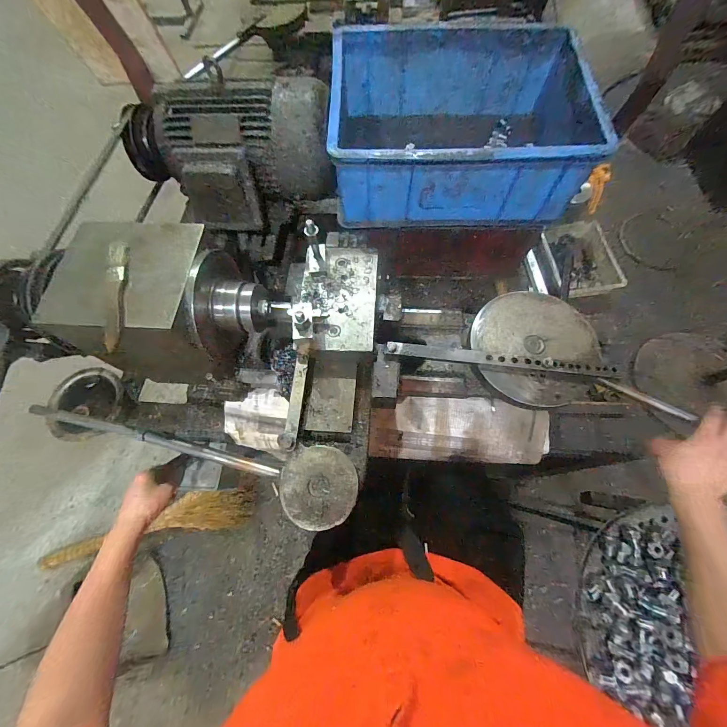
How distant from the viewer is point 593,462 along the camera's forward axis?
23.68 inches

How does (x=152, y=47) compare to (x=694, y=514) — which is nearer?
(x=694, y=514)

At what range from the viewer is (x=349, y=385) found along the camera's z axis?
0.500 m

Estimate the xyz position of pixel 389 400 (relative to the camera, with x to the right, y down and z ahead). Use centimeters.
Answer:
(3.9, 5.6, 51.5)

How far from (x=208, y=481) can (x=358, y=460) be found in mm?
385

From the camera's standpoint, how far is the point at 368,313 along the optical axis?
49.9 cm

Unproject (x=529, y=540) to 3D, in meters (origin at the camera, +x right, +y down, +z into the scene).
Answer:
(0.285, 0.306, 0.588)

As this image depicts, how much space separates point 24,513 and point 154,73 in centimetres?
163.4

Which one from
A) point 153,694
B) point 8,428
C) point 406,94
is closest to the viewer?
point 406,94

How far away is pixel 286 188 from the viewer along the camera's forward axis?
633 mm

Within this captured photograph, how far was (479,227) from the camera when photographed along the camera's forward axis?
0.626 m

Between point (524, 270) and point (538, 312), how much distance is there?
25.0 cm

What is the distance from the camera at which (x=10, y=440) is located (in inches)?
49.82

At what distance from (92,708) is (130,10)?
41.34 inches

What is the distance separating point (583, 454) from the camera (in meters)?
0.606

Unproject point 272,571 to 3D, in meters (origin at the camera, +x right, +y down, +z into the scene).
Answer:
(-0.326, 0.745, 1.223)

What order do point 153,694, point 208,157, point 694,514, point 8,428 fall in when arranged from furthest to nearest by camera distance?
point 8,428
point 153,694
point 208,157
point 694,514

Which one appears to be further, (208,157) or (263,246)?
(263,246)

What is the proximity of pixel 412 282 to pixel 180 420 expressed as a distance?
0.563 meters

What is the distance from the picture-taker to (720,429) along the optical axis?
466 mm

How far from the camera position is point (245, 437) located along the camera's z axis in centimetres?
65.4

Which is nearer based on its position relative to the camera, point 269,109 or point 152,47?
point 269,109

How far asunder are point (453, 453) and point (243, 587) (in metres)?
1.057
